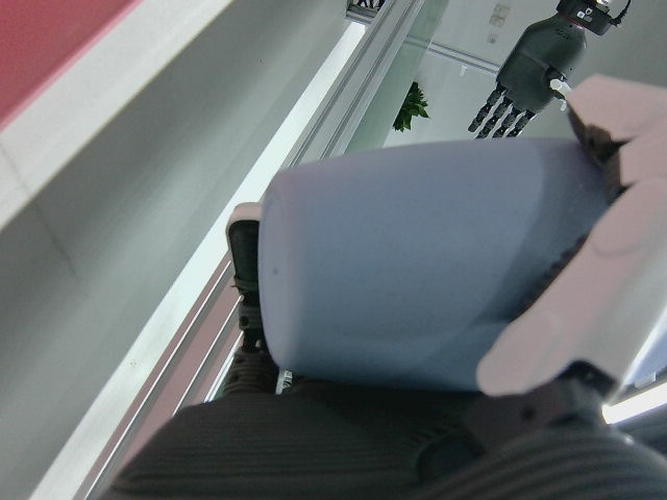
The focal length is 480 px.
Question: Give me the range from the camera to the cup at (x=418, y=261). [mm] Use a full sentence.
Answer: The camera sees the cup at (x=418, y=261) at a depth of 100 mm.

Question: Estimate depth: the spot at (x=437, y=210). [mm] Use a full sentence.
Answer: The estimated depth of the spot at (x=437, y=210) from the camera is 100 mm.

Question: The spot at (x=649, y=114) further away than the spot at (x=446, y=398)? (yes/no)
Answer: No

